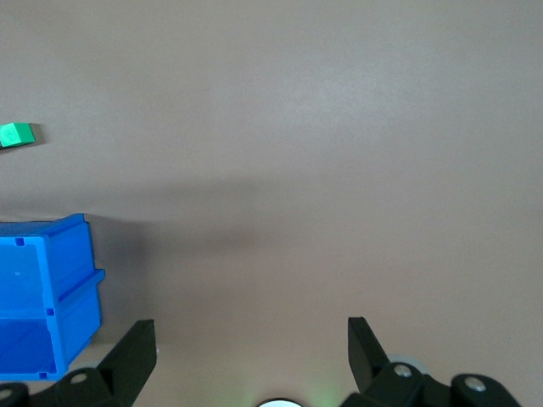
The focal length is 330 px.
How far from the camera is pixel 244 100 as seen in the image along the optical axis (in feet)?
1.887

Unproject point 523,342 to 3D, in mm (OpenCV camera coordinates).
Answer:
(502, 279, 656)

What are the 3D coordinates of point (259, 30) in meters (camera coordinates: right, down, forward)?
(-0.024, -0.294, 0.549)

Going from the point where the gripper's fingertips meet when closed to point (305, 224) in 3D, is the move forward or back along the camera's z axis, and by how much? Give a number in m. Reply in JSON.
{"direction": "forward", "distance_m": 0.456}

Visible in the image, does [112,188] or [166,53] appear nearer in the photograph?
[166,53]

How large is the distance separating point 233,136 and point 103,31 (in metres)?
0.283

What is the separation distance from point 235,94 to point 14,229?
0.445 meters

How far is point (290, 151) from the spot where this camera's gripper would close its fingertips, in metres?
0.457

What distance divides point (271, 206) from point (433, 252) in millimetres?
323

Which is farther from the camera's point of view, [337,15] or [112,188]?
[112,188]

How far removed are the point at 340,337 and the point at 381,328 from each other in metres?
0.084

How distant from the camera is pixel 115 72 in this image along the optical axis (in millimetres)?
572

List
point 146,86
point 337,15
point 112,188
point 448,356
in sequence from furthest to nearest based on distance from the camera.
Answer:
point 448,356, point 112,188, point 146,86, point 337,15

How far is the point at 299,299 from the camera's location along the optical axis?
65.4cm

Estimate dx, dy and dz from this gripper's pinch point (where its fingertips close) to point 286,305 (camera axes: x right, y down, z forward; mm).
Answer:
(36, 142, 494)

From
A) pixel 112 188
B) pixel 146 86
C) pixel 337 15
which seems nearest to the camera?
pixel 337 15

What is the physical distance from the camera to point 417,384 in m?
0.097

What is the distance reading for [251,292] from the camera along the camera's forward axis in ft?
2.147

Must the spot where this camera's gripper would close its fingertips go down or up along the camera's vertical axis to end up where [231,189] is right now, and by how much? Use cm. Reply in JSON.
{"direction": "up", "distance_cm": 8.8}

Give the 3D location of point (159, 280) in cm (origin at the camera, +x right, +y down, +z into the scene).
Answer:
(-22.9, 15.1, 65.6)

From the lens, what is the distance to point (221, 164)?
0.601 m

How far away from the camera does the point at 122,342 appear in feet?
0.412

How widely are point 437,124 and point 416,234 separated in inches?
8.00

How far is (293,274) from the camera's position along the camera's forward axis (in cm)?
64.3

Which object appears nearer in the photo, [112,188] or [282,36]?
[282,36]

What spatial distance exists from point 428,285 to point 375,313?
11.7 cm

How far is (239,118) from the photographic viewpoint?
0.582 metres
